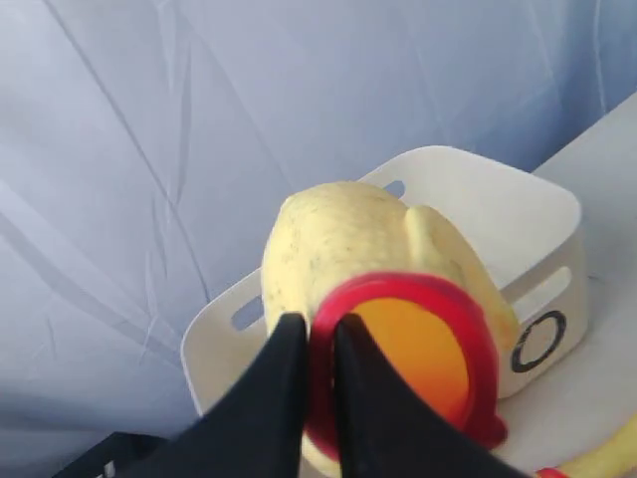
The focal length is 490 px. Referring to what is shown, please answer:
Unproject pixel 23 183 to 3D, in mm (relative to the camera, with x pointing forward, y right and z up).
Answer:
(519, -308, 35)

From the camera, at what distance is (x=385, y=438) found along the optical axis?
2.66 inches

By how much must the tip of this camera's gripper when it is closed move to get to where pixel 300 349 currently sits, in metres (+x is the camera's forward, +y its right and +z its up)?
(-0.023, -0.005, 0.006)

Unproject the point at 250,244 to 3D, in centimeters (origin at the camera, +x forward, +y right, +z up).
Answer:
(67.4, -9.2, -3.8)

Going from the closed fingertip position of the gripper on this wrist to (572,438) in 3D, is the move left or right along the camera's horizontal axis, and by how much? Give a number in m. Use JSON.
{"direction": "right", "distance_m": 0.209}

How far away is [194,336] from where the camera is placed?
18.82 inches

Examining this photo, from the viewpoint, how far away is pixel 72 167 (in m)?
0.532

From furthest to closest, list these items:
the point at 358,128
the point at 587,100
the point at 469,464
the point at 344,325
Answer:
the point at 587,100
the point at 358,128
the point at 344,325
the point at 469,464

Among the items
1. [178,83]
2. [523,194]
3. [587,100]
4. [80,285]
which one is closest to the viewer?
[523,194]

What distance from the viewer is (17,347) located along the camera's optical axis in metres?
0.605

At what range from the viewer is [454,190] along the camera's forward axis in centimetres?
58.9

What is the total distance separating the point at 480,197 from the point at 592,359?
196mm

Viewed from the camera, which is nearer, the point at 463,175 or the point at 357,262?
the point at 357,262

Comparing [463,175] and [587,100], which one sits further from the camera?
[587,100]

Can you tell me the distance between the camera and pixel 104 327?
63.4 centimetres

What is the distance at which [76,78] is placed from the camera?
19.63 inches

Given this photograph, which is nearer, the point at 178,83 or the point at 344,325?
the point at 344,325

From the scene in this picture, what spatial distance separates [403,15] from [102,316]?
1.806 ft

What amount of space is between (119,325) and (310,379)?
2.045 ft

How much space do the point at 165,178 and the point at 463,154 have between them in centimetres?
34.5

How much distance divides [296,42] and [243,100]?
0.095 m

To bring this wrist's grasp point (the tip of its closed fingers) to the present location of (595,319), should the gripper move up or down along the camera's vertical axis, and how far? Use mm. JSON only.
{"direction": "down", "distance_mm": 69}

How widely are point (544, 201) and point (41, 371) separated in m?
0.630

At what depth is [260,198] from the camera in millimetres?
653

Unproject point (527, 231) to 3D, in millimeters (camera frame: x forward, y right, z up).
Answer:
(502, 213, -15)

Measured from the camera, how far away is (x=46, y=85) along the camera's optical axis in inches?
19.30

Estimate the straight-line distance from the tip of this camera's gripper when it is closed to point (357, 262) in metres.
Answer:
0.022
